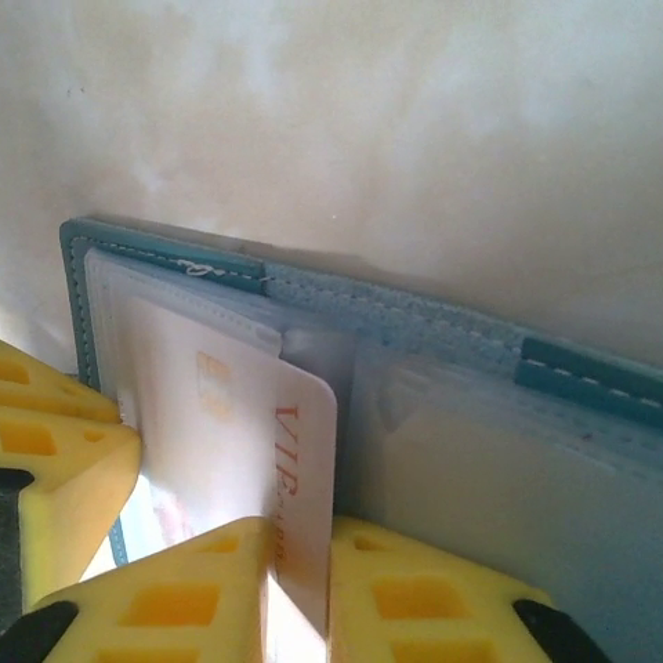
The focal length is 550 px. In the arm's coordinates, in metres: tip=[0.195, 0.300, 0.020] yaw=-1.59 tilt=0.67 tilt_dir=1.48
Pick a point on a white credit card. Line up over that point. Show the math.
White credit card: pixel (253, 415)
Spot straight below the gripper: (298, 542)
Error right in the image ≈ -0.008 m
Error up in the image ≈ 0.023 m
Image right, in the arm's axes = (cos(yaw), sin(yaw)) = (cos(-1.59), sin(-1.59)) = (-0.019, -1.000)
Image up, in the arm's axes = (-sin(yaw), cos(yaw)) = (1.000, -0.019)
Move = error right × image right + error up × image up = -0.008 × (-0.019, -1.000) + 0.023 × (1.000, -0.019) = (0.023, 0.008) m
Goal = tip + move = (0.195, 0.300) + (0.023, 0.008) = (0.218, 0.308) m
Distance to move = √(0.023² + 0.008²) = 0.024 m
Lined up already (within 0.02 m)? 0.024 ≥ 0.02, so no
